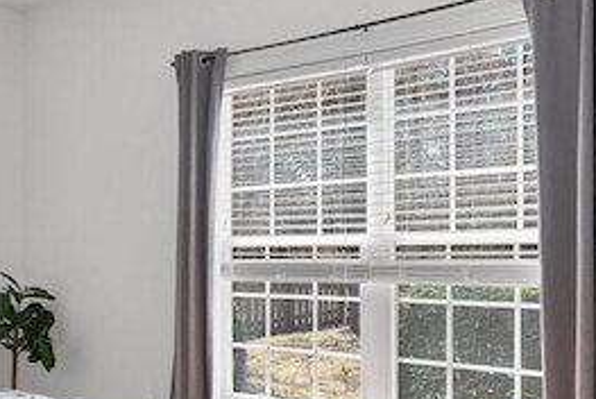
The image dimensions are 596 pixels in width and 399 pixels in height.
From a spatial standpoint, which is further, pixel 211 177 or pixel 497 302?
pixel 211 177

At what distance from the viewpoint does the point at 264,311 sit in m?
4.02

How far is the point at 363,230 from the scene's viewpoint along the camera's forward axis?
368 cm

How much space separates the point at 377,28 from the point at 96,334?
2364mm

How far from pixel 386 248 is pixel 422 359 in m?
0.50

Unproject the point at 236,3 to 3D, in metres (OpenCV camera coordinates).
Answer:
(-0.32, -0.99, 4.17)

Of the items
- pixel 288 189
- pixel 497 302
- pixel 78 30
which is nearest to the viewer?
pixel 497 302

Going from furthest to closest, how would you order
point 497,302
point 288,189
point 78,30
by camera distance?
point 78,30
point 288,189
point 497,302

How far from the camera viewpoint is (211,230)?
404 cm

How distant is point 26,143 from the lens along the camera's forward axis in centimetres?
510

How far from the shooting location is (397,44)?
11.8 ft

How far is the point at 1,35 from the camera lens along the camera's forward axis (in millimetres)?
5049

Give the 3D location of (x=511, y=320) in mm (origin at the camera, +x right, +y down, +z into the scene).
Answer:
(811, 480, 3311)

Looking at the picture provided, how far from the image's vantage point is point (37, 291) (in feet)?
15.4

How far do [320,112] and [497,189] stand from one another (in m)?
0.92

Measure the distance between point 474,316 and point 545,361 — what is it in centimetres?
41

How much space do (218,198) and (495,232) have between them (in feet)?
4.53

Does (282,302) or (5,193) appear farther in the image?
(5,193)

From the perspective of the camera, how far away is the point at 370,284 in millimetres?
3645

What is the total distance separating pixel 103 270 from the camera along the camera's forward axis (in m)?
4.63

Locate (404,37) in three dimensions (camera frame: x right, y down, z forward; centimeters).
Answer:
(43, -68, 359)

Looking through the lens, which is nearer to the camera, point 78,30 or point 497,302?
point 497,302

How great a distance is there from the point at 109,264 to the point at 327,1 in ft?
6.28
